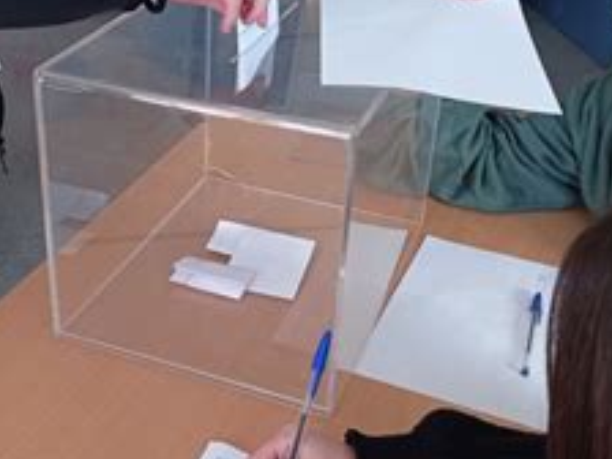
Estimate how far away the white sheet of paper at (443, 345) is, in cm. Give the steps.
Edge pixels: (357, 360), (546, 418)
True size parallel to the image plane ≈ 19.5 cm
Size in pixels = √((546 - 357)² + (418 - 360)²) = 198 px
Focal length ≈ 960 px
Depth = focal length · true size / size in pixels = 960 · 19.5 / 198 = 94.5 cm
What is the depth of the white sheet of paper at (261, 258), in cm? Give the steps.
Edge pixels: (206, 246), (307, 270)
True size parallel to the image plane ≈ 11.8 cm
Size in pixels = √((307 - 206)² + (270 - 246)²) = 104 px
Depth = focal length · true size / size in pixels = 960 · 11.8 / 104 = 108.9 cm
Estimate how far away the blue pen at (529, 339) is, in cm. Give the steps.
Edge pixels: (536, 291), (526, 377)
True size parallel to the image plane ≈ 8.7 cm
Size in pixels = √((536 - 526)² + (377 - 291)²) = 87 px
Depth = focal length · true size / size in pixels = 960 · 8.7 / 87 = 96.0 cm
